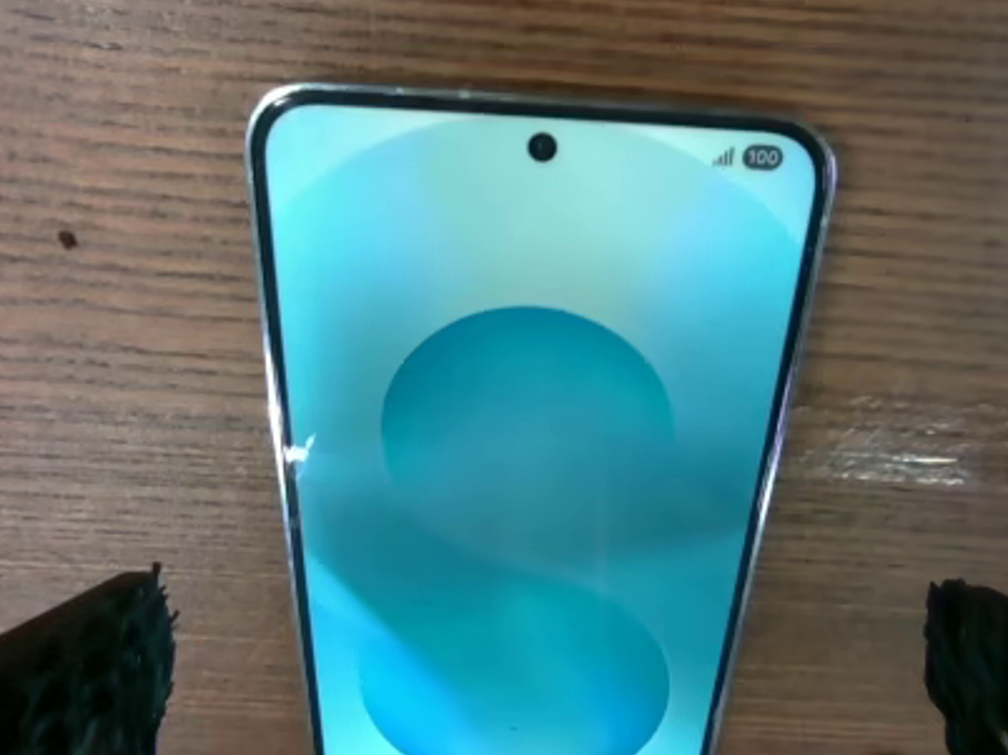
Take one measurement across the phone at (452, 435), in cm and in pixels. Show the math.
Actual size ≈ 7.2 cm
Endpoints: (274, 435), (781, 435)
Apparent size = 781 − 274 = 507 px
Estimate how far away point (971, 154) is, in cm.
10.7
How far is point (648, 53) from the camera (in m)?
0.101
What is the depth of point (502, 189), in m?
0.099
